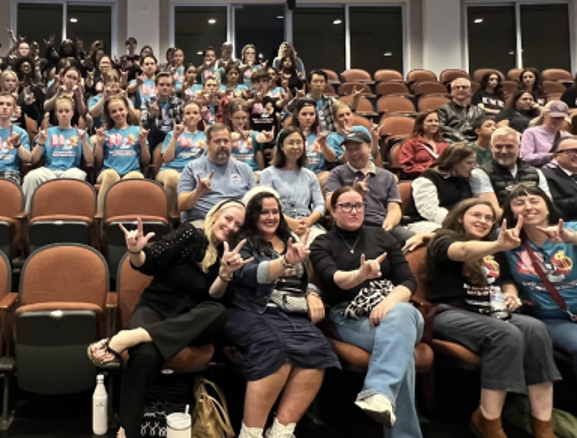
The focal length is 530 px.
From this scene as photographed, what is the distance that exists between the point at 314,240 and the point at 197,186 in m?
0.84

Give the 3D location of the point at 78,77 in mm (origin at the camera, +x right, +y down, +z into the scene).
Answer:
(-1953, -1322, 4777)

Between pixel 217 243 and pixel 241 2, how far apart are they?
7.84 m

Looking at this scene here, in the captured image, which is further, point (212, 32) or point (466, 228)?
point (212, 32)

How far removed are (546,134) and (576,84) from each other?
8.05 ft

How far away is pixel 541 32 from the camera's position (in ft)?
32.2

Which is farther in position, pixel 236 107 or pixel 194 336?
pixel 236 107

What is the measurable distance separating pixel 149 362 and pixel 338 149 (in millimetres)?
2589

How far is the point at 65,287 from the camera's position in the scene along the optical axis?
2530 millimetres

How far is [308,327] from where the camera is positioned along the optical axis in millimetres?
2316

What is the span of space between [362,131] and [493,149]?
91cm

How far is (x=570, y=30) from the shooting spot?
9.70 metres

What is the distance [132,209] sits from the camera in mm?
3369

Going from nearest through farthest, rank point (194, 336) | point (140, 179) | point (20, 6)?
point (194, 336), point (140, 179), point (20, 6)

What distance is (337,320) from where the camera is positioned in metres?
2.40

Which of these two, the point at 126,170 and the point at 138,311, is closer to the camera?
the point at 138,311

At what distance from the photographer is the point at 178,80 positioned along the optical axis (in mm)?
5740

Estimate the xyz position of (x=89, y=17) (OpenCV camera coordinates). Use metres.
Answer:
(-3.46, -3.51, 8.89)

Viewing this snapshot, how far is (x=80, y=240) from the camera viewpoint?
298 cm

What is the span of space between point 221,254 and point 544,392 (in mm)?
1433

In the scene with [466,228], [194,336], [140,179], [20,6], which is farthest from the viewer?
[20,6]

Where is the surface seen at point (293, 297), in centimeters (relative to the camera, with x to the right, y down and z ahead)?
(2, 35, 240)

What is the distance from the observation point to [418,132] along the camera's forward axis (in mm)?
4244
